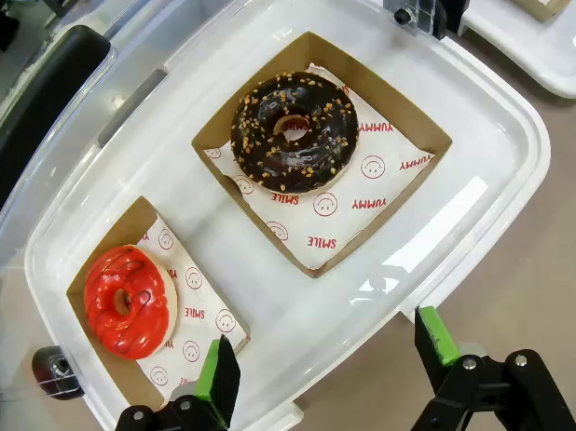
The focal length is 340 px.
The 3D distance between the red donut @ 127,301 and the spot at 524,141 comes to 34.1cm.
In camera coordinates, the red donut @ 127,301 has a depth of 25.8cm.
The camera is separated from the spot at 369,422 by 22.0cm.
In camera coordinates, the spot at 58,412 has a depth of 28.5cm.
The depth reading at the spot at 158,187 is 28.3cm.
